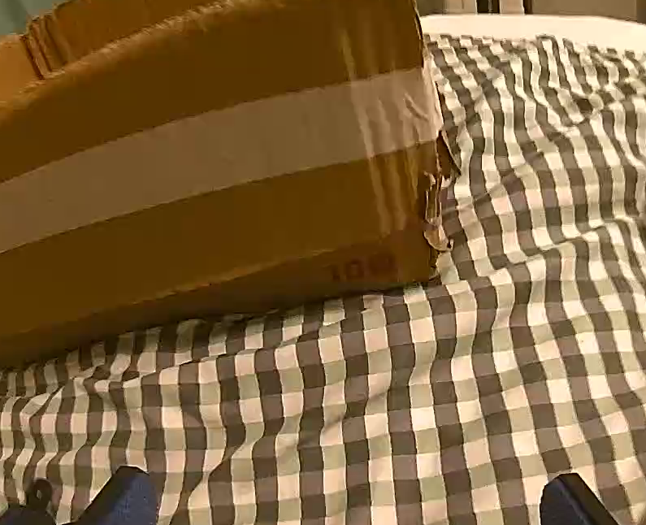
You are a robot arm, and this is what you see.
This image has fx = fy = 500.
Work out whether pixel (457,168) or pixel (31,97) is the more distant one.
1: pixel (31,97) 2: pixel (457,168)
=> 2
Estimate how far from the lens pixel (305,440) is.
1: 19 cm 2: 5 cm 3: 9 cm 4: 2 cm
=> 1
Please determine how far apart pixel (194,198) and pixel (467,203) are.
1: 8 cm 2: 15 cm
=> 2
Find the distance between pixel (194,198) and the camera.
1: 18 cm 2: 33 cm
=> 1
What is the depth value of pixel (348,483)?
1: 38 cm 2: 8 cm 3: 18 cm
=> 3
Need depth of pixel (467,203) from the camera.
1: 41 cm 2: 10 cm 3: 26 cm 4: 16 cm
=> 3
Tell me how far into the scene pixel (297,50) sits, measured from the camera.
1: 14 cm 2: 27 cm 3: 8 cm 4: 51 cm
=> 1
